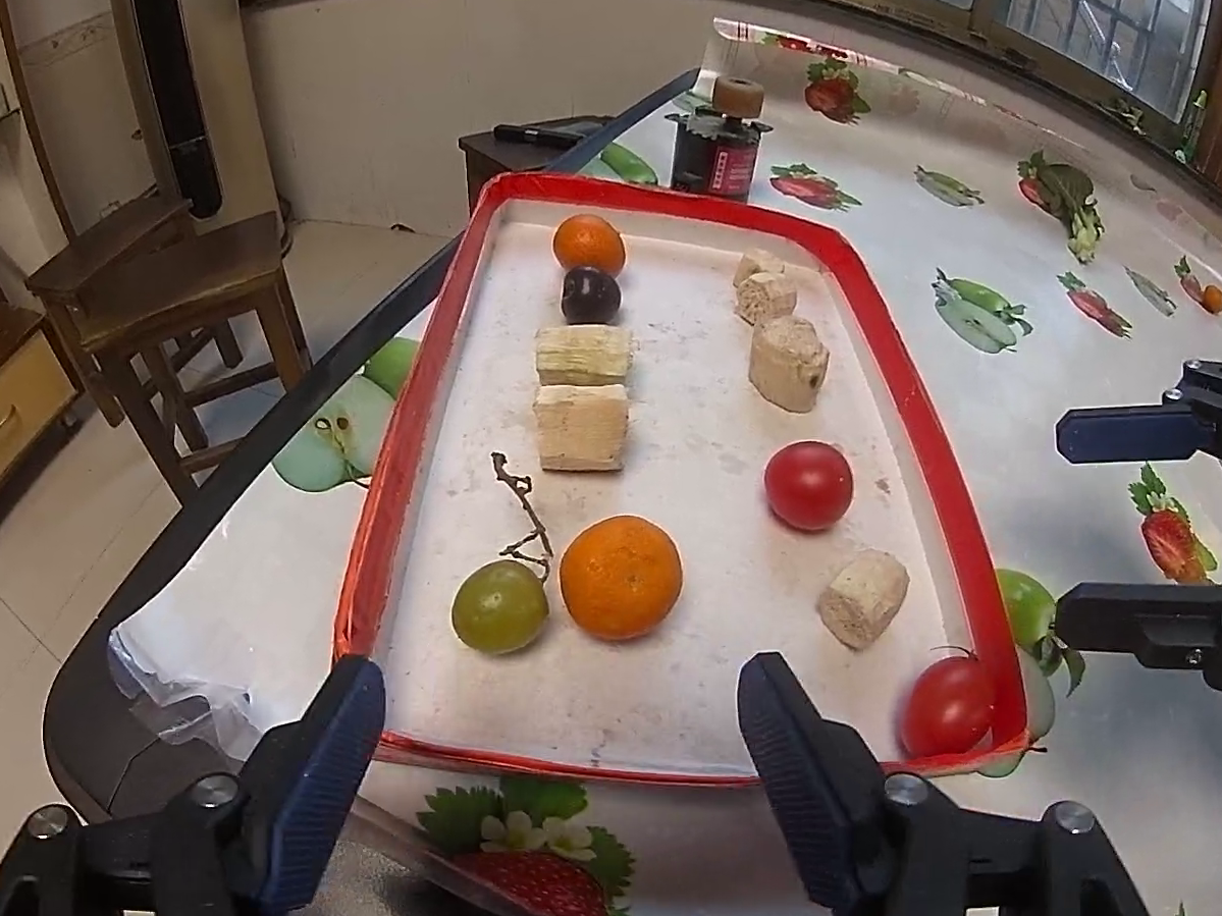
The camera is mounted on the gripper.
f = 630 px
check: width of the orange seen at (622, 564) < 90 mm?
Yes
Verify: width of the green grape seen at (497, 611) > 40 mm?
No
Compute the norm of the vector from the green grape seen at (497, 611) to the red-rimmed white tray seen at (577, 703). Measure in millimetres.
Approx. 37 mm
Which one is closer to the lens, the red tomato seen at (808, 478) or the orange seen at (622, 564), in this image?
The orange
